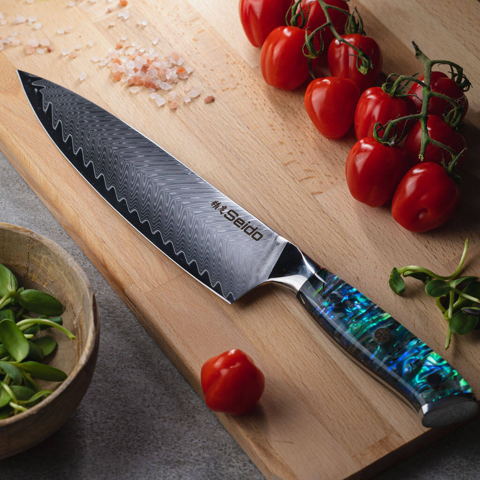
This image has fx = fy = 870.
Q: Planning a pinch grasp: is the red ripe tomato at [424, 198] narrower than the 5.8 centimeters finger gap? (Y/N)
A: Y
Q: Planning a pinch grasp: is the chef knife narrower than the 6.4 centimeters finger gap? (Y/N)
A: Y
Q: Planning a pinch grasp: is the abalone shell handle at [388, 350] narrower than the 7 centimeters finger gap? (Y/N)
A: Y
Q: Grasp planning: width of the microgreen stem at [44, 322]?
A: 0.3 centimeters
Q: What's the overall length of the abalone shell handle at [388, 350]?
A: 10.8 centimeters
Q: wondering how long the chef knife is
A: 32.5 centimeters
